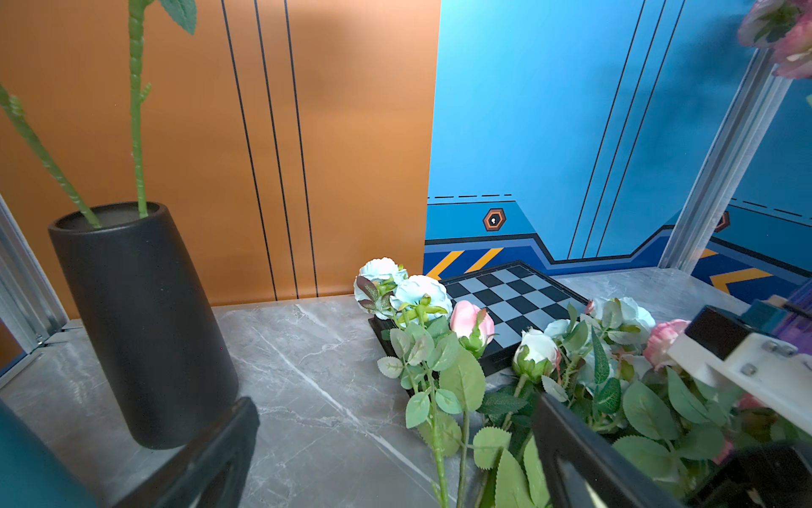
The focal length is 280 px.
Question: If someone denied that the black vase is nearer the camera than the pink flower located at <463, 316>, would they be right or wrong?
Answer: Wrong

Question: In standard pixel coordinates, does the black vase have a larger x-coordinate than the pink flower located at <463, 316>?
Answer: No

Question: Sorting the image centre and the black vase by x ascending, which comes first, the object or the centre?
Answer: The object

